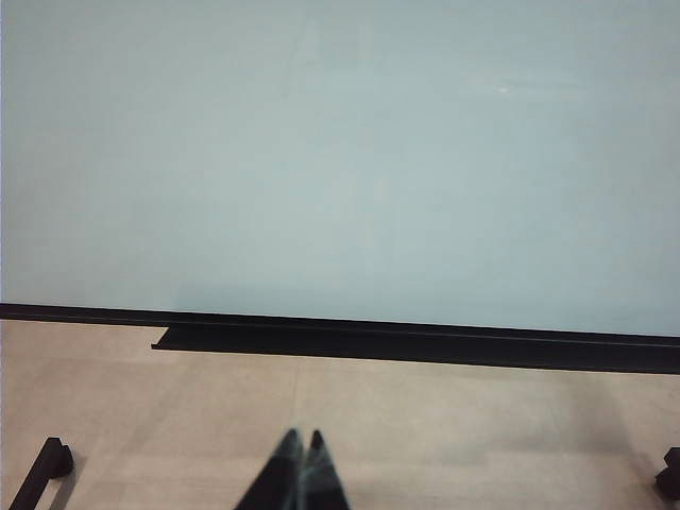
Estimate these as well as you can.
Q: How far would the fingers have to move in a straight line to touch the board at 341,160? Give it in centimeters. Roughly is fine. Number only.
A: 42
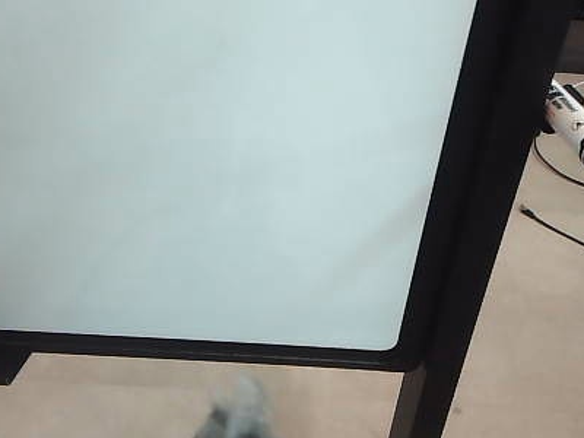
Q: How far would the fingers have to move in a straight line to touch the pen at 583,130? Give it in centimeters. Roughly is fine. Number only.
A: 22
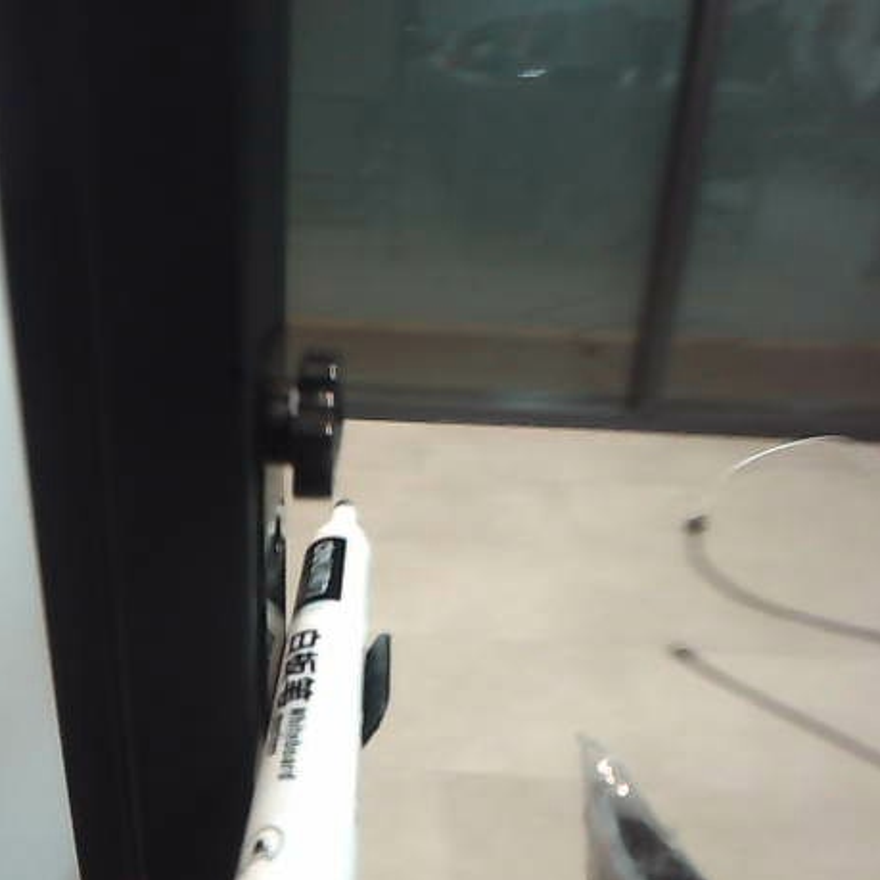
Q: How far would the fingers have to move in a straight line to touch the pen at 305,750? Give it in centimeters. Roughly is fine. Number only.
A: 3
